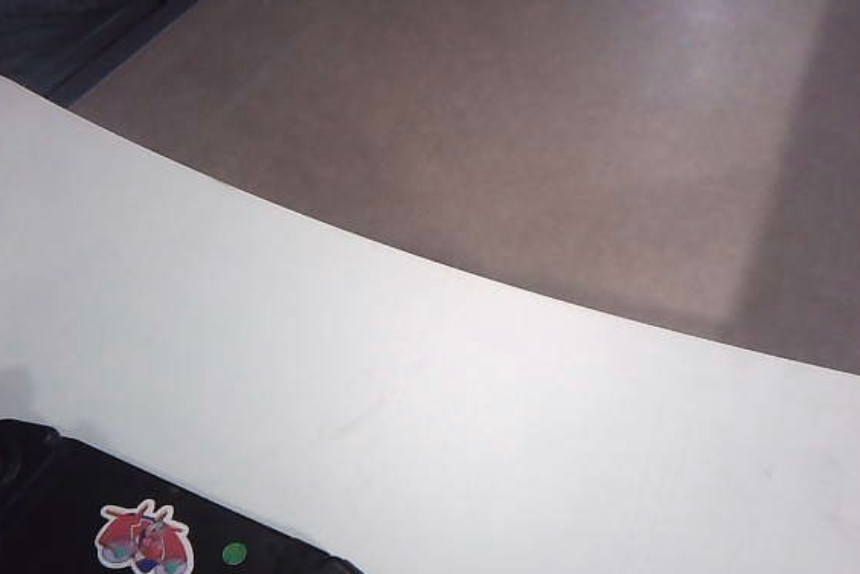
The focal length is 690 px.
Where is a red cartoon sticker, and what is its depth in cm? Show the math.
Location: (141, 538)
Edge pixels: (104, 525), (193, 553)
Span in the image = √((193 - 104)² + (553 - 525)²) = 93 px
Real span ≈ 4.2 cm
Depth = focal length · real span / span in the image = 690 · 4.2 / 93 = 31.2 cm
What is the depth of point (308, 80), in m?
1.808
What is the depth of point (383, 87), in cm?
179.5
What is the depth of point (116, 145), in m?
0.479
